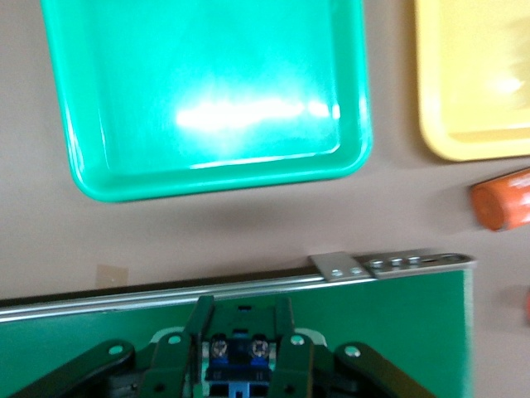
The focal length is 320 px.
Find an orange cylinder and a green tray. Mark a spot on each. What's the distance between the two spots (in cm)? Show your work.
Orange cylinder: pixel (499, 199), depth ≈ 27.0 cm
Green tray: pixel (188, 95), depth ≈ 28.3 cm
Offset in the image plane ≈ 28.3 cm
Depth offset = 28.3 - 27.0 = 1.3 cm
Distance = √(offset in the image plane² + depth offset²) = √(28.3² + 1.3²) = 28.3 cm
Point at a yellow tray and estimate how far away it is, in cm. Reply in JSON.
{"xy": [474, 41], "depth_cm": 28.5}
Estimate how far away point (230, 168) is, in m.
0.284
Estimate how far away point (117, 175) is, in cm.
28.7
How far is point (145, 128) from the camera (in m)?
0.285
